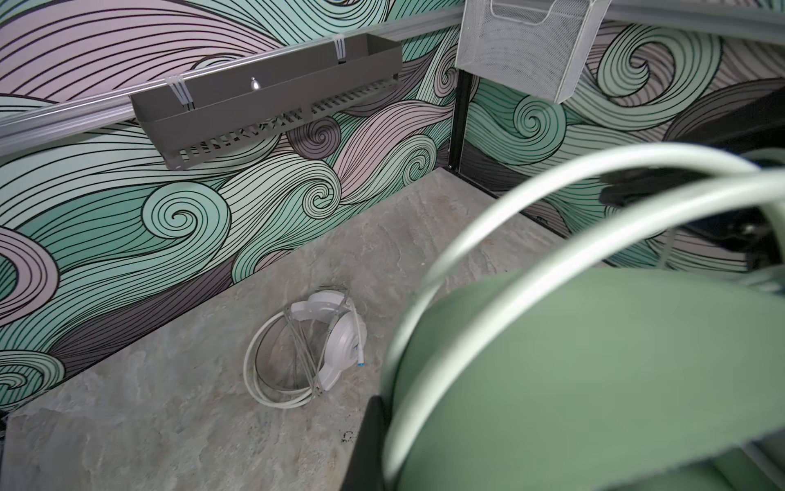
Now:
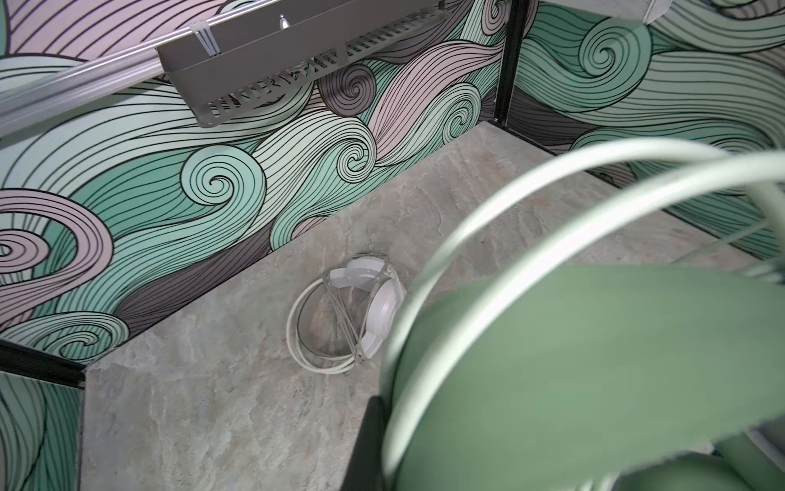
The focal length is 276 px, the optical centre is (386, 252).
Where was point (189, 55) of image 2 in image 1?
[163, 105]
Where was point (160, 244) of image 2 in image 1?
[112, 276]
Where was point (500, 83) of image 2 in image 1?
[452, 136]
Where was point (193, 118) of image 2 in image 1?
[159, 157]
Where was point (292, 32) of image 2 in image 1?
[263, 93]
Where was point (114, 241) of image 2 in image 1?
[61, 274]
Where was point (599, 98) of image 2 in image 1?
[532, 155]
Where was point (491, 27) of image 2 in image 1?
[442, 91]
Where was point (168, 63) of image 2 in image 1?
[142, 113]
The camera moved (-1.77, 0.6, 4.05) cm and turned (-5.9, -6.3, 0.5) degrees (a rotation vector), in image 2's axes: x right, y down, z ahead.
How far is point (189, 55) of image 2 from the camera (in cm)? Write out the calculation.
Same point in image 1: (163, 105)
Lens distortion: small, but non-square pixels can throw off triangulation
Depth by eye ≈ 37.3 cm
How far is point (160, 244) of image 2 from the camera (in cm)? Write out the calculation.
Same point in image 1: (112, 276)
Lens distortion: small
With the camera's turn undone = (112, 276) rotated by (5.9, 6.3, -0.5) degrees = (167, 249)
Shift in x = 167 − 160 = 7 px, too small to triangulate
Depth by eye ≈ 53.7 cm
